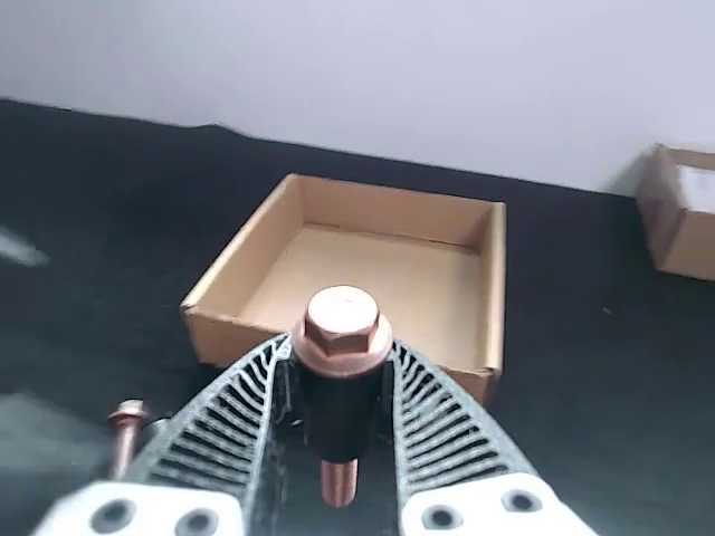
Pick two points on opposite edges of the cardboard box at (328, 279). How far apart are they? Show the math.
True span ≈ 15.9 cm
Edge pixels: (214, 264), (502, 303)
Span in the image = √((502 − 214)² + (303 − 264)²) = 291 px
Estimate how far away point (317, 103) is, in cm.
47.8
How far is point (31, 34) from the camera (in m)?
0.528
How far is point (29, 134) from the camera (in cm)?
51.9
